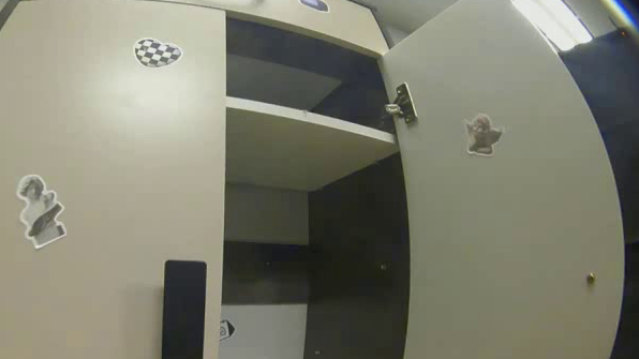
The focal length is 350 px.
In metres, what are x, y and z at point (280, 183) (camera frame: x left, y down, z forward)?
(0.065, 0.008, 0.577)

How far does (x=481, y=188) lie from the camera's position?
1.016 feet

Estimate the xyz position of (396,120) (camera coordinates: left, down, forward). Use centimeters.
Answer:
(-10.1, -8.6, 42.7)

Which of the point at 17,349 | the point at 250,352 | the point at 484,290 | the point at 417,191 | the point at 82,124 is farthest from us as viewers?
the point at 250,352

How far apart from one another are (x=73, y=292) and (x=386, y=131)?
39.9 centimetres

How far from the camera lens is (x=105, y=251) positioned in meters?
0.195

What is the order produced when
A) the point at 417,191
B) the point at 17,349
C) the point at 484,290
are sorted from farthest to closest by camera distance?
the point at 417,191
the point at 484,290
the point at 17,349

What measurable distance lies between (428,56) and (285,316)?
505mm

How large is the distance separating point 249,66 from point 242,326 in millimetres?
459

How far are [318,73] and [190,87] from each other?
0.863 feet

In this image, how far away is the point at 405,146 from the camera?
0.409m

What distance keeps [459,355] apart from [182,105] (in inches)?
14.30

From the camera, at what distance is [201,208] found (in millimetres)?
244

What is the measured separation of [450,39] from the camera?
348mm

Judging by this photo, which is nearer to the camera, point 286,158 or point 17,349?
point 17,349

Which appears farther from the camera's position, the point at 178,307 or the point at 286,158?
the point at 286,158

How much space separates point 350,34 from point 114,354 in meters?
0.490

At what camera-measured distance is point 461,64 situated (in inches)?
13.30

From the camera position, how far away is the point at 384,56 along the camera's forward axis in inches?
17.81

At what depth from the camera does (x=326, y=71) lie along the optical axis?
0.496m

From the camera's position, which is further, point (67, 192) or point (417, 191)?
point (417, 191)

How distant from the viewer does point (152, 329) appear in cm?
19.4

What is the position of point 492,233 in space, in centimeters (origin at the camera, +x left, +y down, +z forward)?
(-16.6, 4.5, 29.0)
